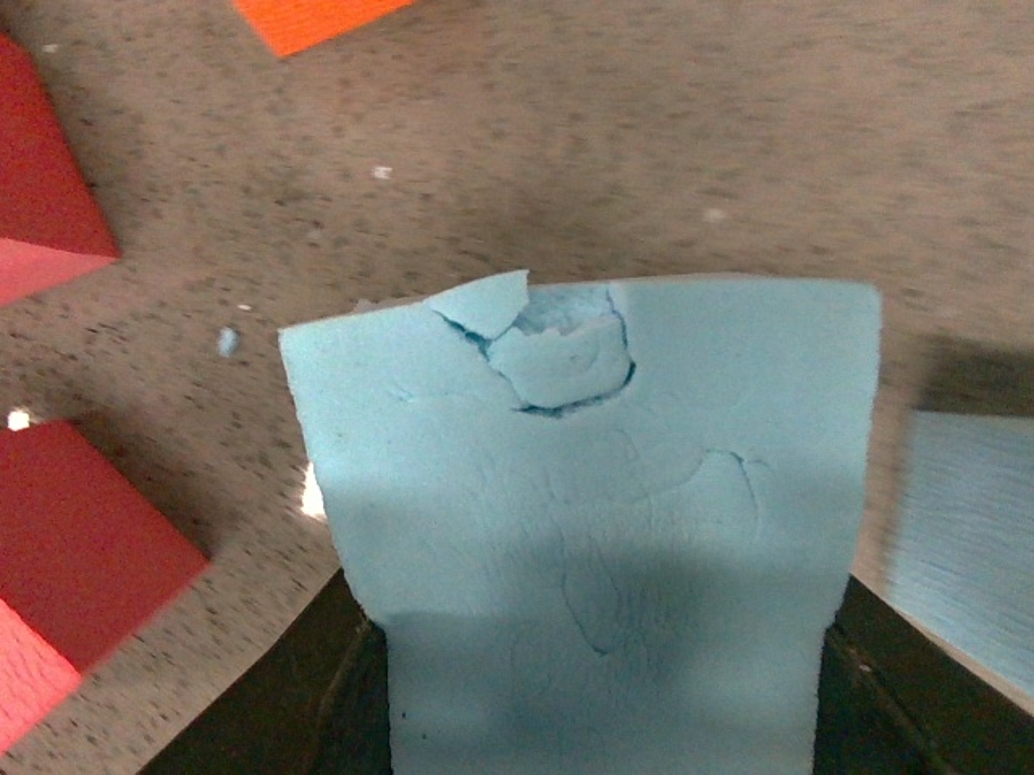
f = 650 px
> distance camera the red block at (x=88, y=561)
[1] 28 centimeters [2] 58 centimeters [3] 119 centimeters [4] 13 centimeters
4
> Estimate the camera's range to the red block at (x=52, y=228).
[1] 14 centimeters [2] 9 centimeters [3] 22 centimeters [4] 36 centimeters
1
